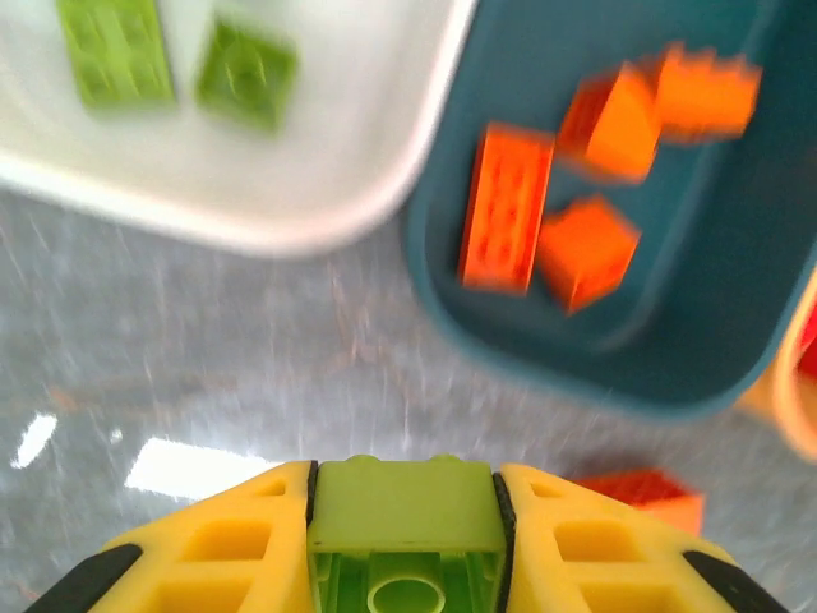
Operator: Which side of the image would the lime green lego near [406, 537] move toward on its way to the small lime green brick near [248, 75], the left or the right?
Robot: left
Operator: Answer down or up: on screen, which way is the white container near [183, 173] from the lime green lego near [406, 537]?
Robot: up
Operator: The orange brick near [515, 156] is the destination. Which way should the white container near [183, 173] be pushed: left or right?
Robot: right
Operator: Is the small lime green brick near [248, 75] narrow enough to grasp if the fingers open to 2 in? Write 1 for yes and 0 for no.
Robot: 1
